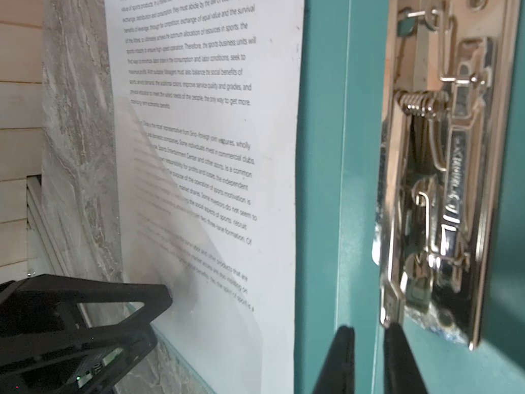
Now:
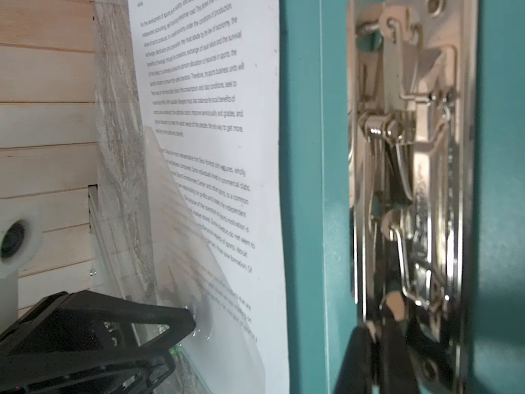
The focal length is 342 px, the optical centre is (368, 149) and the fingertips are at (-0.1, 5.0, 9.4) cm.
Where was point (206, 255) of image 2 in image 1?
[193, 229]
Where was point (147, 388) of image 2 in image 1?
[126, 367]
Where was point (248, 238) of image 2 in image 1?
[249, 211]
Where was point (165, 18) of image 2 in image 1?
out of view
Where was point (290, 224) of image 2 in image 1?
[302, 196]
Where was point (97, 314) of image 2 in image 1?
[63, 295]
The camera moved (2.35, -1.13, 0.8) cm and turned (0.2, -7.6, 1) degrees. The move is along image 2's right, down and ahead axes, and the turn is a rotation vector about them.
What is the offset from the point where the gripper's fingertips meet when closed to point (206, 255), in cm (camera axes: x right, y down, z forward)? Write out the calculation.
Match in image 1: (193, 229)
Lens distortion: small
Corrected for the turn = (193, 229) rotated by (-0.2, 7.6, -1) degrees = (248, 228)
Shift in x = 248 - 206 = 42 px
Pixels from centre = 248 - 368 = -120 px
Depth = (focal length * move right - pixels from centre * move ahead) / shift = (342 * 2.35 - (-120) * 0.8) / 42 = (803.7 - (-96)) / 42 = 899.7 / 42 = 21.4 cm
Right of the camera: about -10.1 cm
Down from the camera: about 6.2 cm
From the fingertips = (right, down, depth) - fingertips = (-10.1, 6.2, 21.4) - (-0.1, 5.0, 9.4) = (-10.0, 1.2, 12.0) cm
Between the fingers? no
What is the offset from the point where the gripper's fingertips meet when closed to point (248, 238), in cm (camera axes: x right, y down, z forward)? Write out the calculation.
Match in image 1: (249, 211)
Lens distortion: small
Corrected for the turn = (249, 211) rotated by (-0.2, 7.6, -1) degrees = (299, 212)
Shift in x = 299 - 248 = 51 px
Pixels from centre = 299 - 368 = -69 px
Depth = (focal length * move right - pixels from centre * move ahead) / shift = (342 * 2.35 - (-69) * 0.8) / 51 = (803.7 - (-55.2)) / 51 = 858.9 / 51 = 16.8 cm
Right of the camera: about -5.9 cm
Down from the camera: about 4.1 cm
From the fingertips = (right, down, depth) - fingertips = (-5.9, 4.1, 16.8) - (-0.1, 5.0, 9.4) = (-5.8, -0.9, 7.4) cm
Between the fingers? no
